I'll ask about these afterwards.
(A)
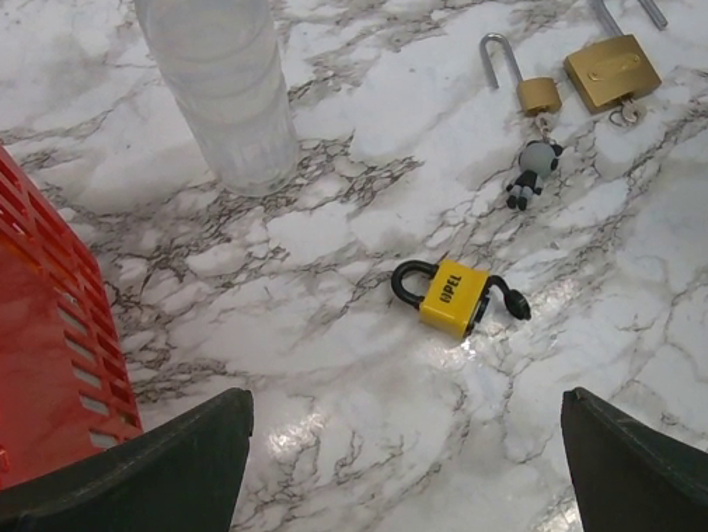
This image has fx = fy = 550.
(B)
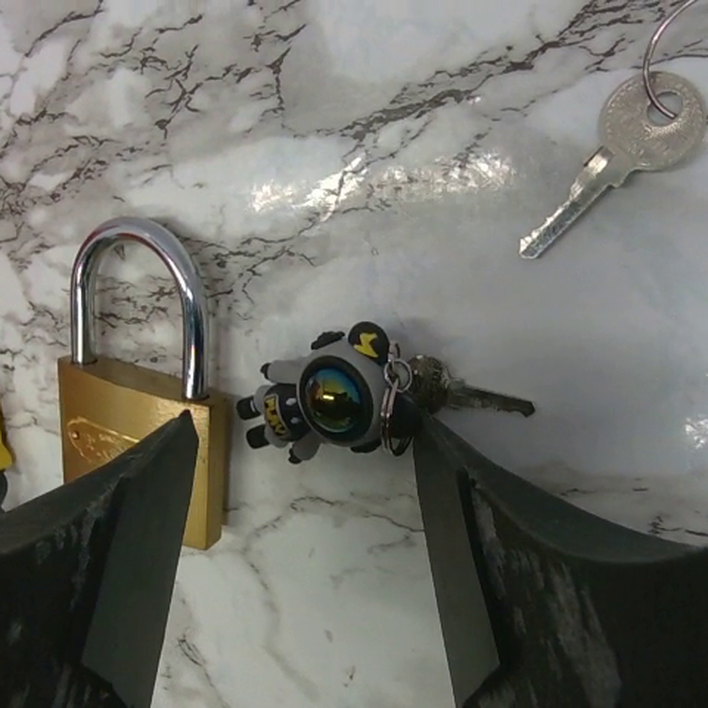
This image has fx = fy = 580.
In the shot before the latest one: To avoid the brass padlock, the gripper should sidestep left.
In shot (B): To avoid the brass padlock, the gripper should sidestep right.
